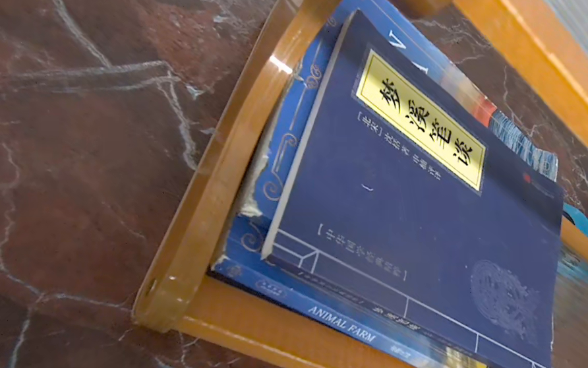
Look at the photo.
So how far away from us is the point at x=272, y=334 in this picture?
Looks like 17.6cm.
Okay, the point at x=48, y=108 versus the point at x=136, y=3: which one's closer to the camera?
That's the point at x=48, y=108.
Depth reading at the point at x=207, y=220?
It's about 17.0cm away.
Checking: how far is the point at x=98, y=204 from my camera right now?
19.7cm or so.
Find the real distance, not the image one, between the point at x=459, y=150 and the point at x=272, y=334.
My estimate is 14.0cm.
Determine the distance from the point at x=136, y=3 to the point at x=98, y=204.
Around 9.6cm.
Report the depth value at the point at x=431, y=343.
Somewhere near 19.6cm.
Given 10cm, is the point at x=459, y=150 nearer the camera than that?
nope
